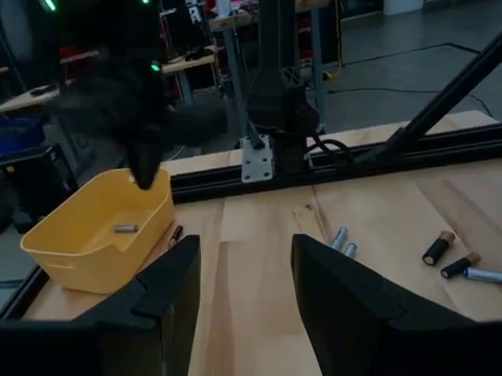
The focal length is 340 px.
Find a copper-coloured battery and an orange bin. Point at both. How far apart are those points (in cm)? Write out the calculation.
Copper-coloured battery: pixel (443, 241), depth ≈ 35.7 cm
Orange bin: pixel (90, 257), depth ≈ 37.8 cm
Gap in the image plane ≈ 38.3 cm
Depth gap = 37.8 - 35.7 = 2.1 cm
Straight-line distance = √(gap in the image plane² + depth gap²) = √(38.3² + 2.1²) = 38.4 cm
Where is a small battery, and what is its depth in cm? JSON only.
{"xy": [478, 275], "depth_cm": 31.9}
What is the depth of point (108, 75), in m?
0.292
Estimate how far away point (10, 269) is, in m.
2.005
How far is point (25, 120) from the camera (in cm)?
318.0
